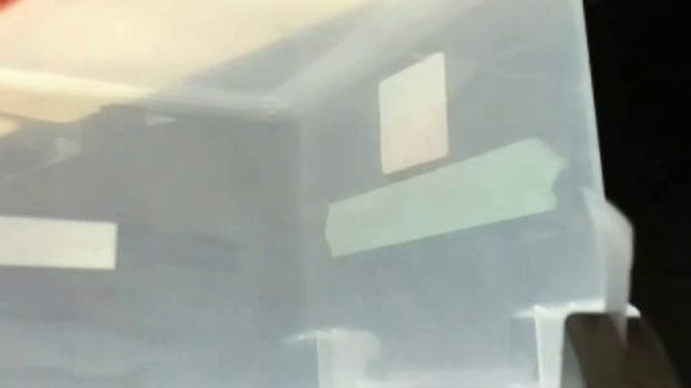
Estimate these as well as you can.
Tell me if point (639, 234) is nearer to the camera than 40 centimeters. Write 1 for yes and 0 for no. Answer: 0
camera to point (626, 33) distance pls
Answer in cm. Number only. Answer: 63.3
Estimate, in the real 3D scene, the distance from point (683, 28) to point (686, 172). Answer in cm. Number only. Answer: 9.3
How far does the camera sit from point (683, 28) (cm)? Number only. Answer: 59.9
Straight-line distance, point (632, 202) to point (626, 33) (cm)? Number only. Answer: 11.6
